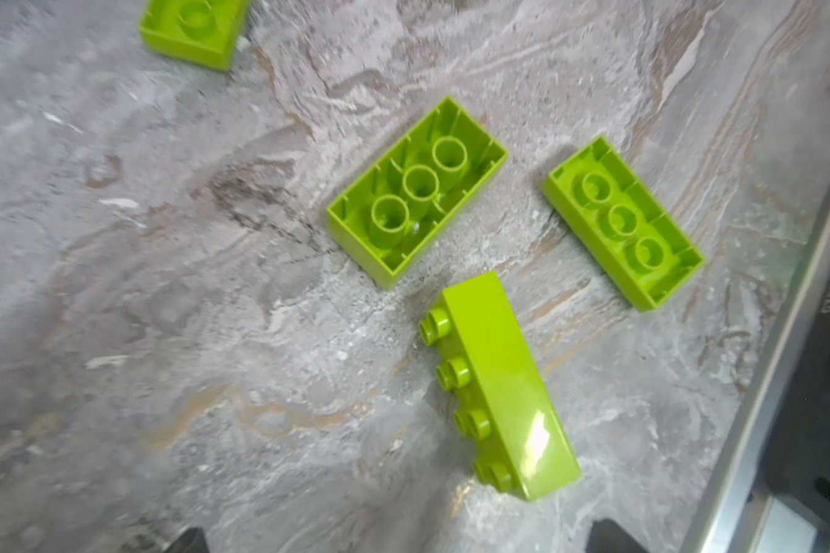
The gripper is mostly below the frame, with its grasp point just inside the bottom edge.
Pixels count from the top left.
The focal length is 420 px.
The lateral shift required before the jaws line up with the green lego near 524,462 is 38 millimetres to the right.
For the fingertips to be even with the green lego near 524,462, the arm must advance 29 millimetres.
